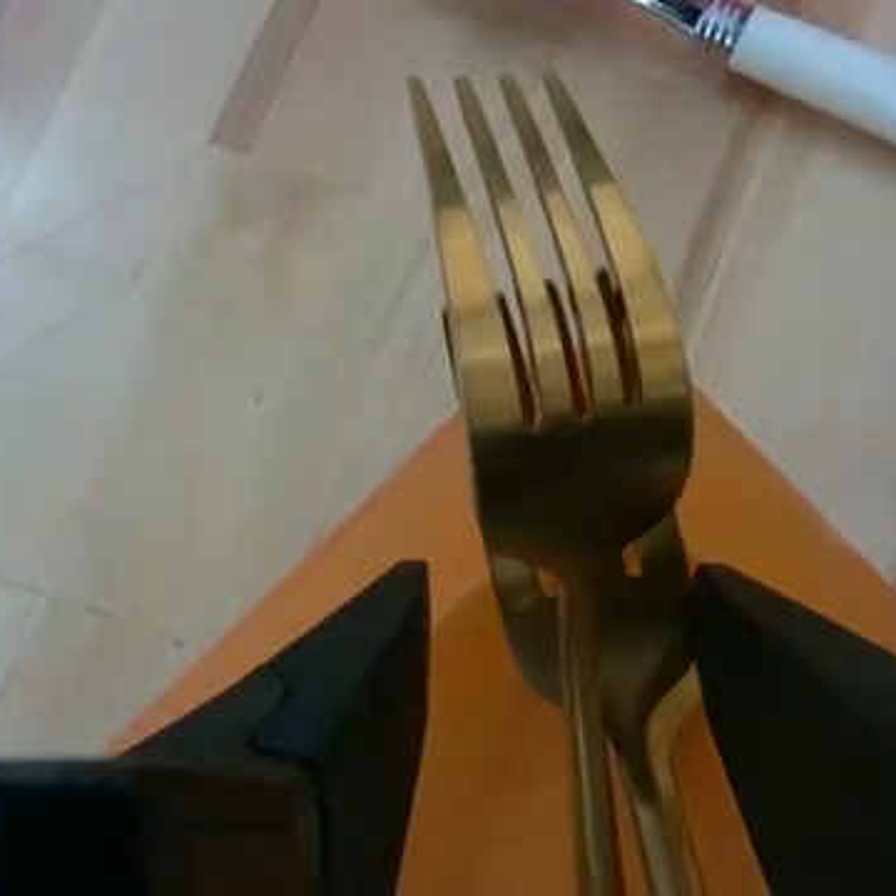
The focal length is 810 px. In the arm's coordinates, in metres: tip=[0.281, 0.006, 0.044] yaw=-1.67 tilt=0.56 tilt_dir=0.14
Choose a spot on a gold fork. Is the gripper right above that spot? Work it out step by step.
Gold fork: pixel (556, 396)
Spot straight below the gripper: (564, 595)
Error right in the image ≈ 0.001 m
Error up in the image ≈ 0.021 m
Image right, in the arm's axes = (cos(yaw), sin(yaw)) = (cos(-1.67), sin(-1.67)) = (-0.099, -0.995)
Image up, in the arm's axes = (-sin(yaw), cos(yaw)) = (0.995, -0.099)
Move = error right · image right + error up · image up = 0.001 · (-0.099, -0.995) + 0.021 · (0.995, -0.099) = (0.021, -0.003) m
Target = tip + move = (0.281, 0.006) + (0.021, -0.003) = (0.302, 0.003) m
Length of the move = √(0.021² + (-0.003)²) = 0.021 m
Lined up (within 0.02 m)? 0.021 ≥ 0.02, so no
